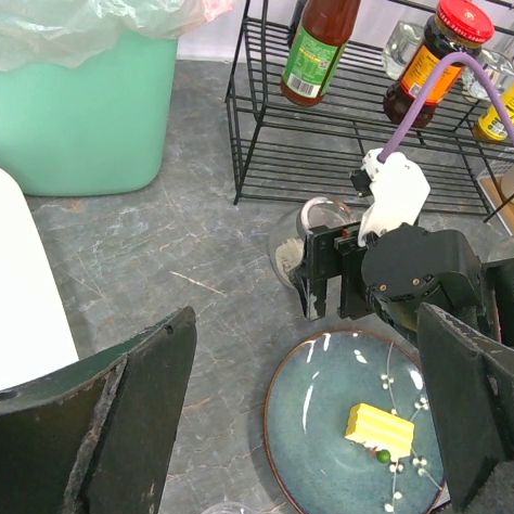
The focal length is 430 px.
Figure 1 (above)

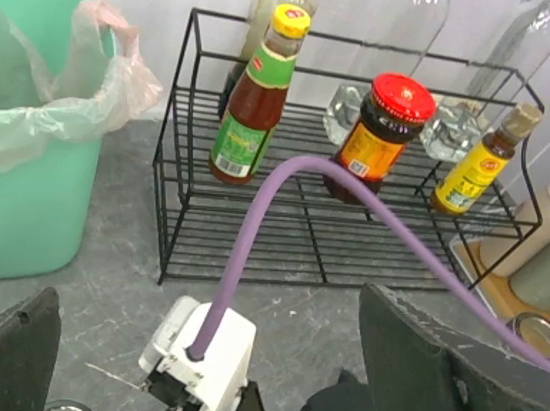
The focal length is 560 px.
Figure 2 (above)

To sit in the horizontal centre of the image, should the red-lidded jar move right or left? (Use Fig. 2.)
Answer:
Left.
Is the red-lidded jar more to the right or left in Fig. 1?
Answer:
Right.
